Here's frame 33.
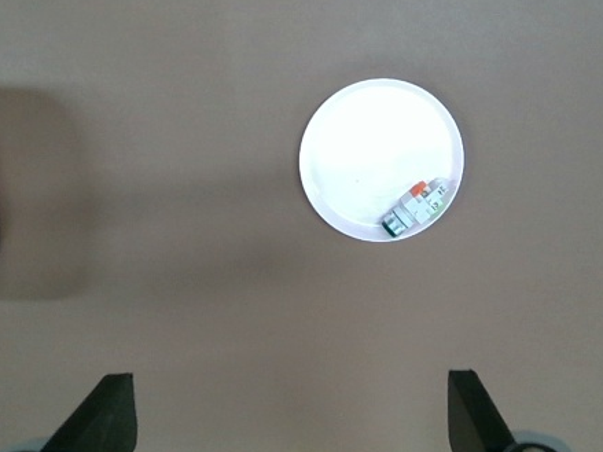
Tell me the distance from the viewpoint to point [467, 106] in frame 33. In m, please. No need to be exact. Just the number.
0.59
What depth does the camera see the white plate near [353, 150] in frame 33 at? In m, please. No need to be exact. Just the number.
0.60
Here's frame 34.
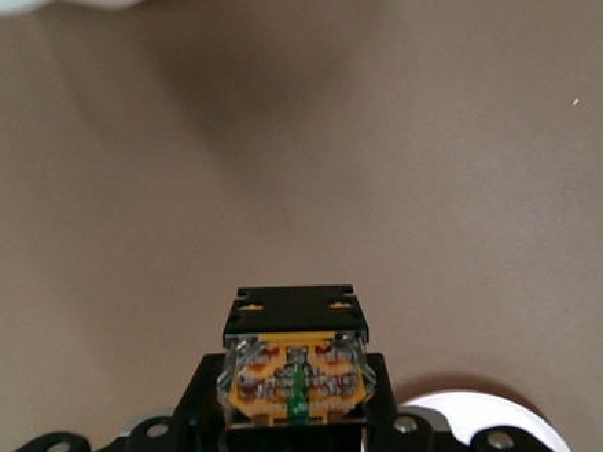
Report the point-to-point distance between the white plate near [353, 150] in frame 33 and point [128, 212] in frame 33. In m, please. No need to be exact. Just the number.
0.28
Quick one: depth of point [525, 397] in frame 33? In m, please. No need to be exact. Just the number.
0.67
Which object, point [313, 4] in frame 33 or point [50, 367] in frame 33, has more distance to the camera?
point [50, 367] in frame 33
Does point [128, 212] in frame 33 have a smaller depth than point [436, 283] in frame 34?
No.
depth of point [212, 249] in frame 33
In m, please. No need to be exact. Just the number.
0.65
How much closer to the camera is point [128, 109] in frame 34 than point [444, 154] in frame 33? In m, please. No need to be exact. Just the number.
0.17
